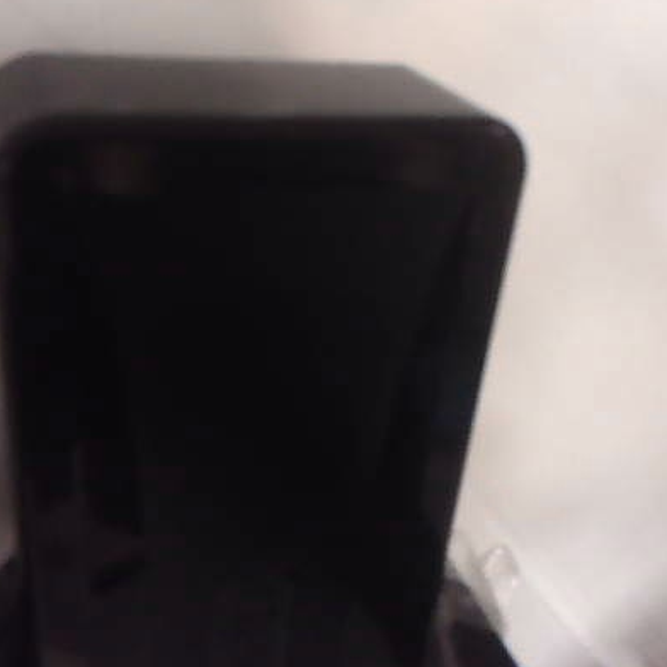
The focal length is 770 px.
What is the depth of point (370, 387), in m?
0.082
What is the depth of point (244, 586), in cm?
8.7
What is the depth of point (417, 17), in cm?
10.9
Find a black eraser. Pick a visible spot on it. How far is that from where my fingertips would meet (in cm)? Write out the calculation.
Where the fingertips would meet: pixel (233, 573), depth ~ 9.5 cm
Black eraser: pixel (252, 366), depth ~ 7.7 cm
Forward = object depth - fingertip depth = 7.7 - 9.5 = -1.8 cm
Right of the fingertips ~ 0.4 cm
Down from the fingertips ~ -2.8 cm
Distance = sqrt(forward**2 + right**2 + down**2) = sqrt((-1.8)**2 + 0.4**2 + (-2.8)**2) = 3.4 cm
